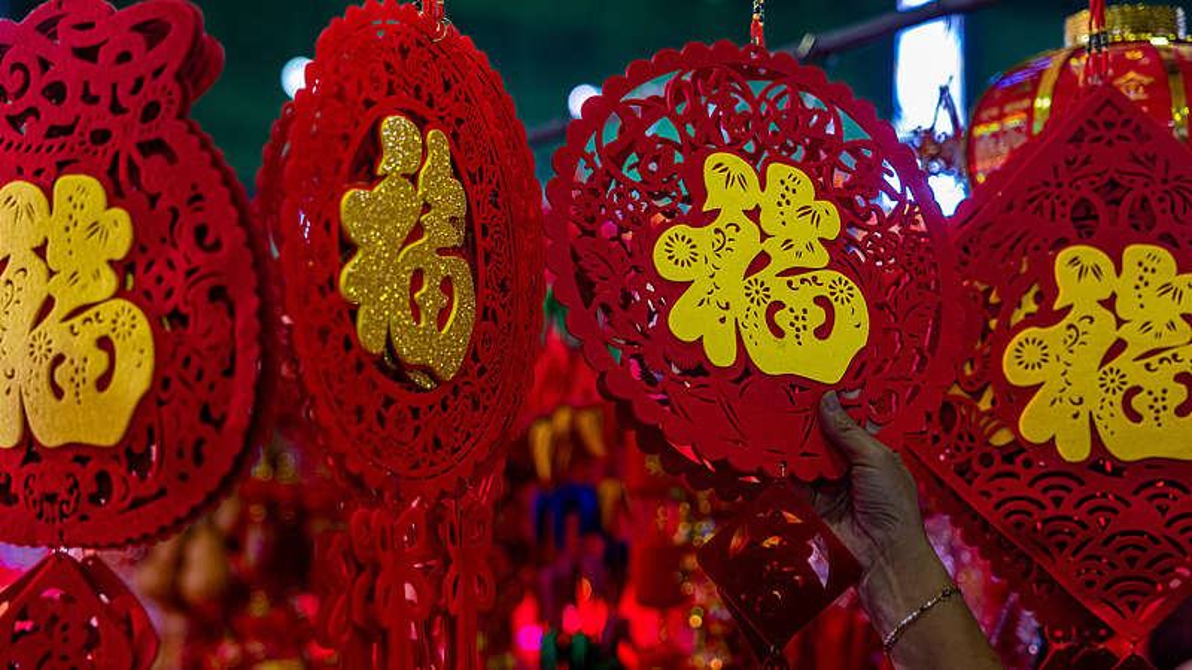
1. The round red paper-cut ornament at pixel 748,261: how wide?
The round red paper-cut ornament at pixel 748,261: about 10.7in.
2. Q: distance between the beaded bracelet at pixel 917,615 and the round red paper-cut ornament at pixel 748,261?
Straight line: 9.9in.
